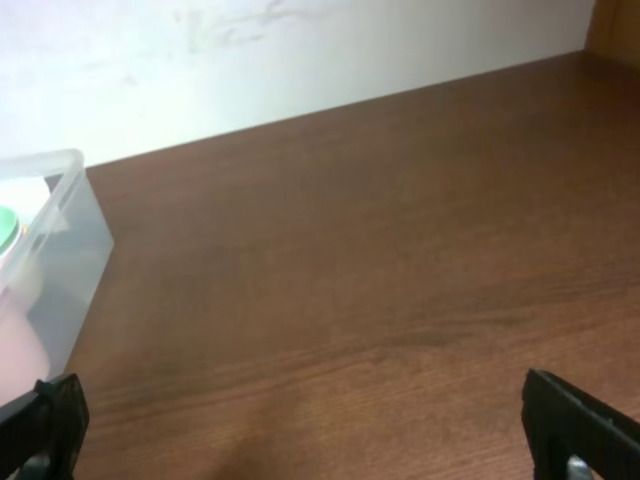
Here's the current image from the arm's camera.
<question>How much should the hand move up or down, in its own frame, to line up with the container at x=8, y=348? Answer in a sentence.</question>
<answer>It's 95 mm down in the gripper's frame.</answer>
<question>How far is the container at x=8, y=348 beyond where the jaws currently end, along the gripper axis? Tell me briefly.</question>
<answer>Around 133 mm to go.</answer>
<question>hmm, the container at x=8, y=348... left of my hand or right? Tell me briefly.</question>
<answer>Confirmed: left.</answer>
